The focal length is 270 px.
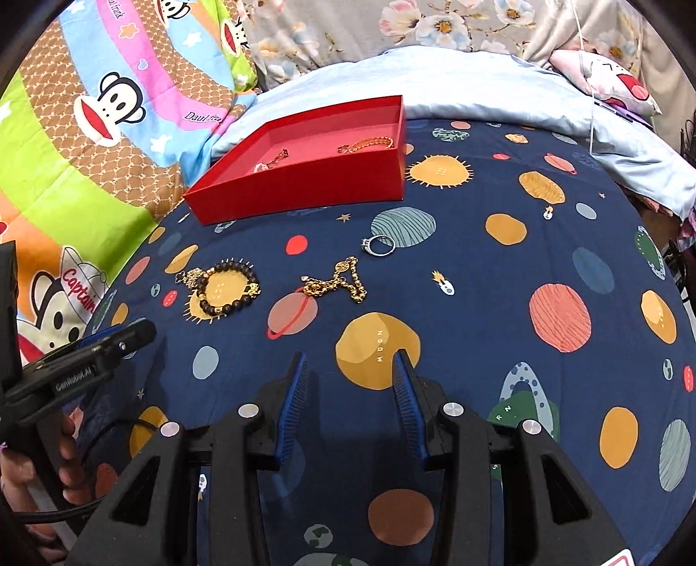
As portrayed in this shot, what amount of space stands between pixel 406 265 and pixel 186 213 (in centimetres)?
35.0

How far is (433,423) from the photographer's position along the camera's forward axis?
7.1 cm

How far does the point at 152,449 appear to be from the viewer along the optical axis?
0.05 m

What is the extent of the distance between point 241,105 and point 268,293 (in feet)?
2.40

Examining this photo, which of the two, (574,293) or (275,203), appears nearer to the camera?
(574,293)

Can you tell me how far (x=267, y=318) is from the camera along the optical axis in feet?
0.59

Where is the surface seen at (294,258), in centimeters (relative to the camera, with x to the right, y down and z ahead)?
(-4.4, -2.7, 21.1)

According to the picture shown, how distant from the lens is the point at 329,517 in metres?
0.10

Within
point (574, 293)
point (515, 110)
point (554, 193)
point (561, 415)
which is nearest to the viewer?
point (561, 415)

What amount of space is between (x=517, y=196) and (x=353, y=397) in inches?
8.52

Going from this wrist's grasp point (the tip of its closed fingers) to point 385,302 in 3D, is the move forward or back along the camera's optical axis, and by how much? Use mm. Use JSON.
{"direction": "forward", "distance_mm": 35}

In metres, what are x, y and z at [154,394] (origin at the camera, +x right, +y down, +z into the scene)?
(-0.151, 0.078, 0.158)

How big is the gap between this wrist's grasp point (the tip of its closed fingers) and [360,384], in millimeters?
14

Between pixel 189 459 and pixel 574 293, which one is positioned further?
pixel 574 293

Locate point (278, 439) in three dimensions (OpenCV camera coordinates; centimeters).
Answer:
(-2.1, 4.3, 6.9)

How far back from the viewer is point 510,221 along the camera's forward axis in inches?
7.12

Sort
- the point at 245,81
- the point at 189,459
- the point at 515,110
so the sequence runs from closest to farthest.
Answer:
the point at 189,459 < the point at 515,110 < the point at 245,81

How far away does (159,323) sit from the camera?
0.20 m

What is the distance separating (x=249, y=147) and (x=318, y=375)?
0.38 meters

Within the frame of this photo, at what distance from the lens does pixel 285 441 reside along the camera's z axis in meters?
0.07

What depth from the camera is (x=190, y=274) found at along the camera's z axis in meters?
0.23

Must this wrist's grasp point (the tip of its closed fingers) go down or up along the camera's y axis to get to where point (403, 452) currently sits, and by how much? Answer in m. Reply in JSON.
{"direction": "down", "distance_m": 0.038}

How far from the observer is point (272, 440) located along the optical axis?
0.224ft

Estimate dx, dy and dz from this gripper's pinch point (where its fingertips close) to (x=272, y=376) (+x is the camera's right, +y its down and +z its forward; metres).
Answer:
(-0.047, 0.013, 0.021)

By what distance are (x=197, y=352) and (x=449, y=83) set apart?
65.4 centimetres

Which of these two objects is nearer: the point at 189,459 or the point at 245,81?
the point at 189,459

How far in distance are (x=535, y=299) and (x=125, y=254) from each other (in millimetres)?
522
